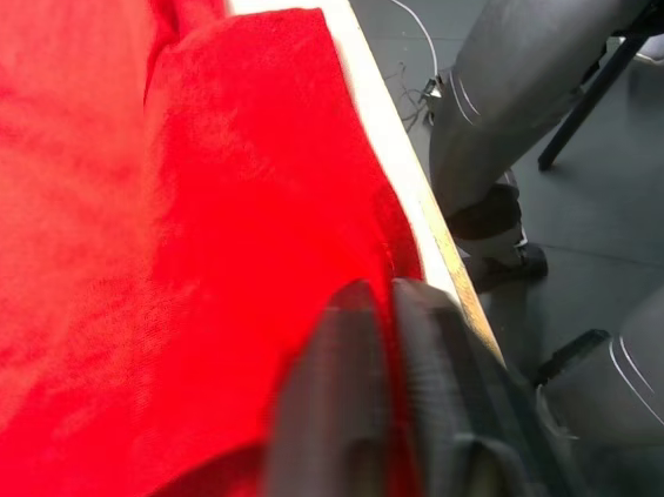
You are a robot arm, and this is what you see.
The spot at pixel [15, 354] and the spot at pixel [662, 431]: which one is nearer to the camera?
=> The spot at pixel [15, 354]
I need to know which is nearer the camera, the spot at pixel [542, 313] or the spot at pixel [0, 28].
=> The spot at pixel [0, 28]
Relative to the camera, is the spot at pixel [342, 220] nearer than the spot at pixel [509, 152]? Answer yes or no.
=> Yes
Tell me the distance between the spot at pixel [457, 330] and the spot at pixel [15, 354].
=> 10.9 centimeters
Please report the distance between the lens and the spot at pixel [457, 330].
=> 7.4 centimeters
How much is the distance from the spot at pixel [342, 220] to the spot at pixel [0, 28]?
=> 18.0 centimeters
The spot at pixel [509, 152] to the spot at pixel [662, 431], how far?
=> 24.5 centimeters
